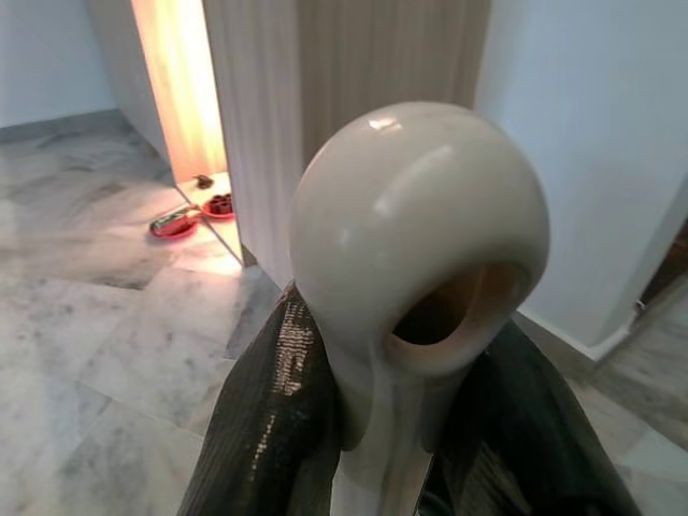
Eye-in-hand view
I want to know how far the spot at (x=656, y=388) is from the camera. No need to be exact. Roughly 101 centimetres from the viewpoint.
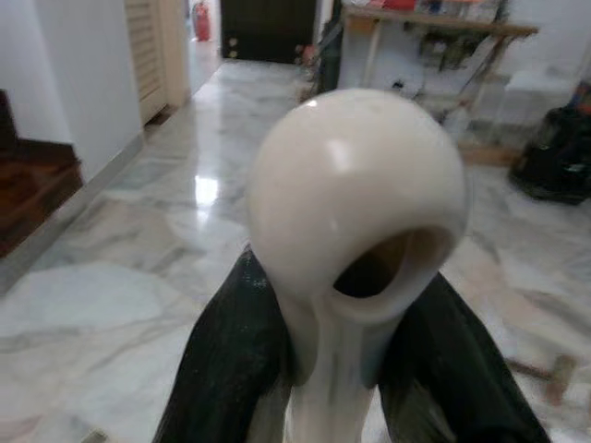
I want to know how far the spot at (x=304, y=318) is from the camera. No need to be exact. Roughly 6 centimetres from the viewpoint.
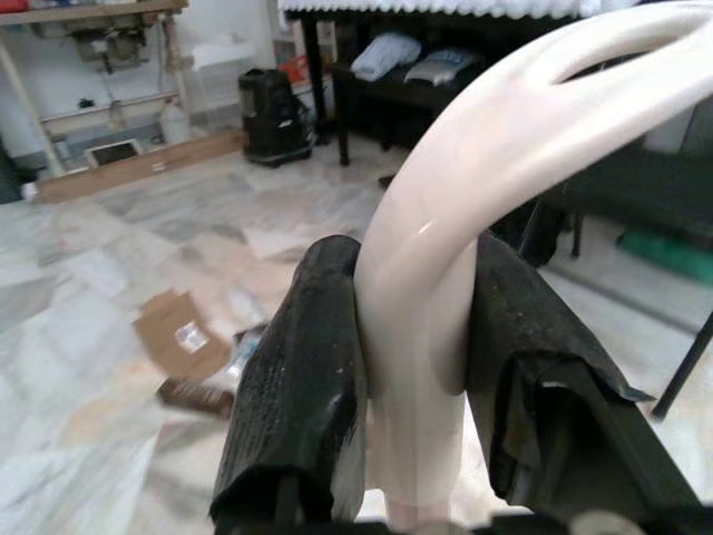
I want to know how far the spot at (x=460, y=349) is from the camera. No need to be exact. Roughly 7 centimetres from the viewpoint.
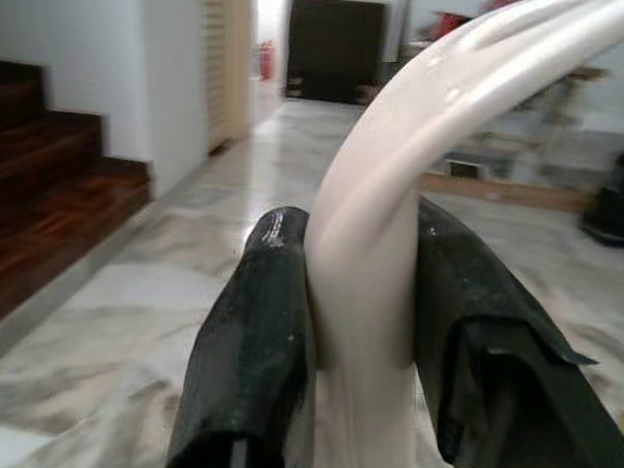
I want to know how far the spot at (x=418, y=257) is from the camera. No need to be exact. Roughly 7 centimetres from the viewpoint.
